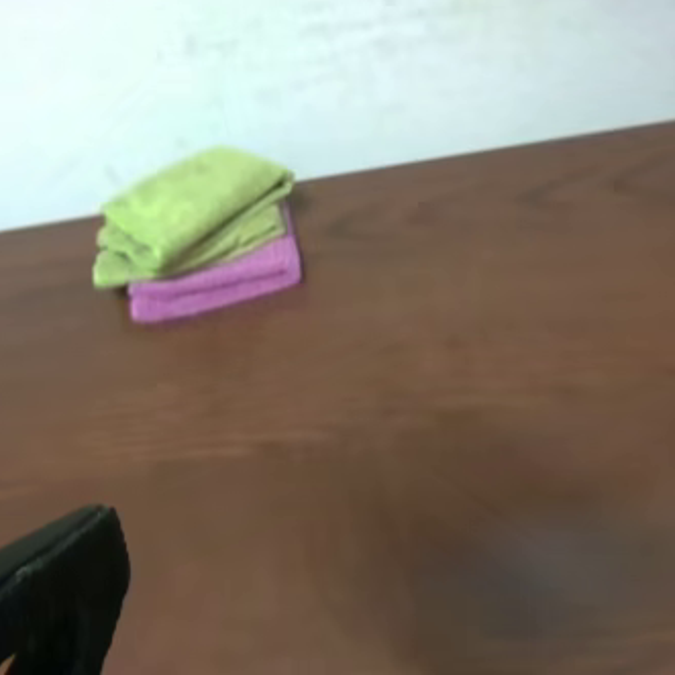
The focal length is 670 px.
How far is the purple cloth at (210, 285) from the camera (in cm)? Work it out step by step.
Real size ≈ 15.5 cm
Endpoints: (133, 319), (296, 248)
Size in the image = √((296 - 133)² + (319 - 248)²) = 178 px
Depth = focal length · real size / size in the image = 670 · 15.5 / 178 = 58.3 cm
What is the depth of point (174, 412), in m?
0.52
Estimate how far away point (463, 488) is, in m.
0.44
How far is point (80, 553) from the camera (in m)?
0.08
